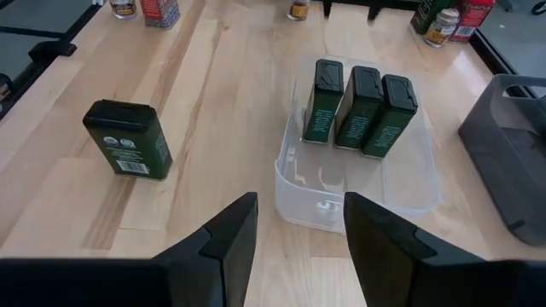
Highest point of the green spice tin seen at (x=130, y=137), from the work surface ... 83mm
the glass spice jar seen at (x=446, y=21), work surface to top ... 62mm
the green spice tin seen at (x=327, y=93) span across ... 31mm
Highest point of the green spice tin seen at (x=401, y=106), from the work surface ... 86mm
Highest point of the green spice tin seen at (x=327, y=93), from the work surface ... 86mm
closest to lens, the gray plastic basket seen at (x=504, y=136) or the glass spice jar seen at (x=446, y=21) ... the gray plastic basket
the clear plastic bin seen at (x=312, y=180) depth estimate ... 317mm
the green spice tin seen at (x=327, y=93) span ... 97mm
